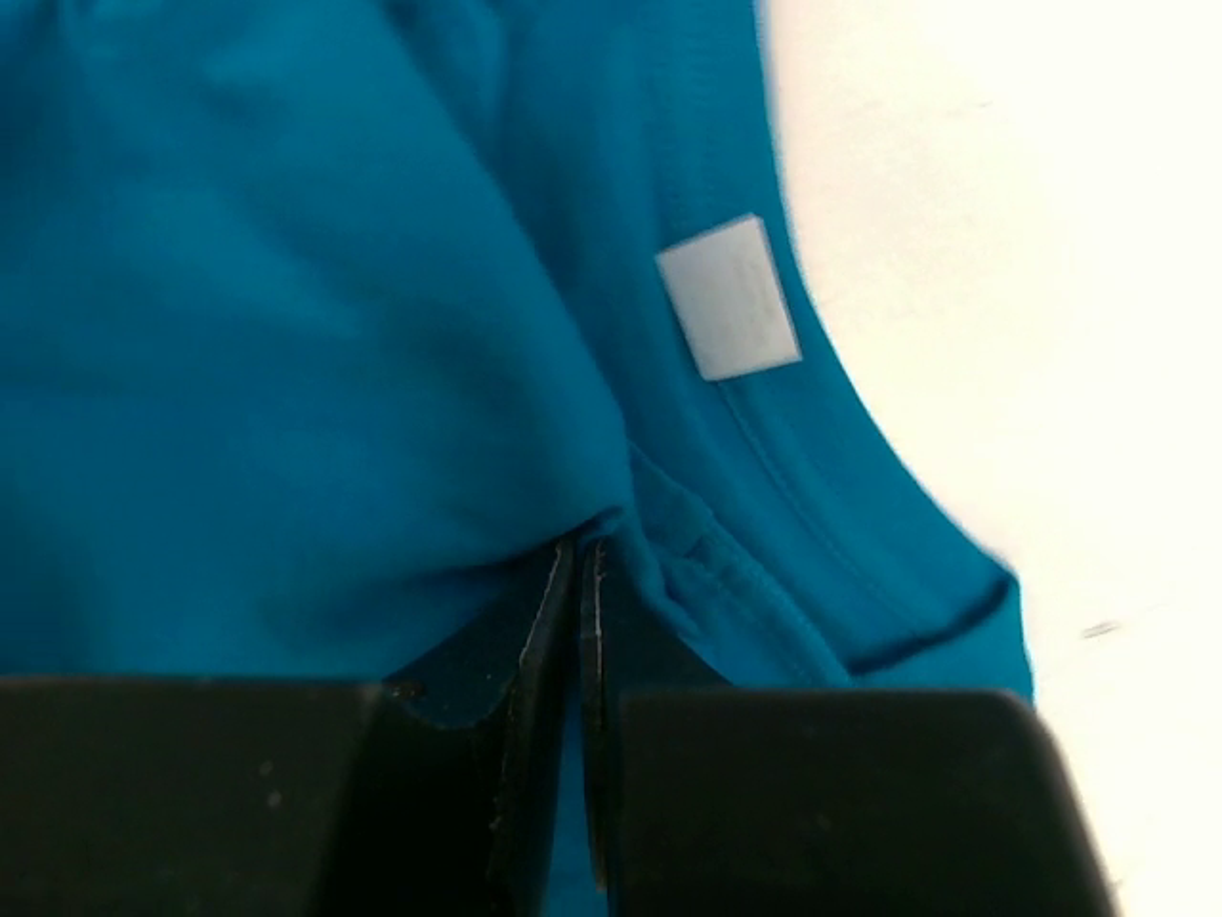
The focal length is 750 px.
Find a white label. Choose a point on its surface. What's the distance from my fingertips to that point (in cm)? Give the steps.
Where the fingertips would meet: at (579, 553), depth ≈ 14.9 cm
White label: at (718, 276), depth ≈ 12.9 cm
Forward = object depth - fingertip depth = 12.9 - 14.9 = -2.0 cm
Right of the fingertips ≈ 2.5 cm
Down from the fingertips ≈ -5.0 cm
Distance = √(forward² + right² + down²) = √((-2.0)² + 2.5² + (-5.0)²) = 5.9 cm
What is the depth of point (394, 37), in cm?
11.9
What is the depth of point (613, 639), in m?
0.09
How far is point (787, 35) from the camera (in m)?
0.13
